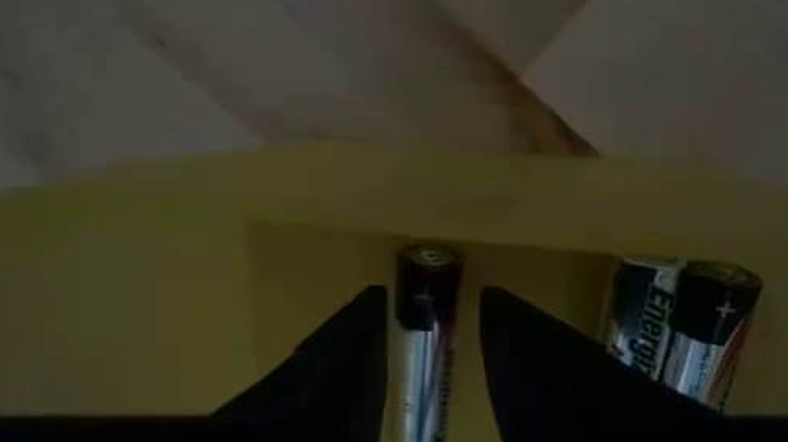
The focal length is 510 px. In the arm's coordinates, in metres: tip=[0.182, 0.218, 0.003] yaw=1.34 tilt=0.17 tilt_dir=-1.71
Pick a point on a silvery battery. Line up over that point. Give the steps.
Silvery battery: at (424, 346)
Spot straight below the gripper: (437, 303)
Error right in the image ≈ -0.002 m
Error up in the image ≈ -0.006 m
Image right, in the arm's axes = (cos(yaw), sin(yaw)) = (cos(1.34), sin(1.34)) = (0.229, 0.973)
Image up, in the arm's axes = (-sin(yaw), cos(yaw)) = (-0.973, 0.229)
Move = error right × image right + error up × image up = -0.002 × (0.229, 0.973) + (-0.006) × (-0.973, 0.229) = (0.005, -0.003) m
New position = tip + move = (0.182, 0.218) + (0.005, -0.003) = (0.187, 0.215) m
Distance to move = √(0.005² + (-0.003)²) = 0.006 m
Already lined up (within 0.02 m)? 0.006 < 0.02, so yes
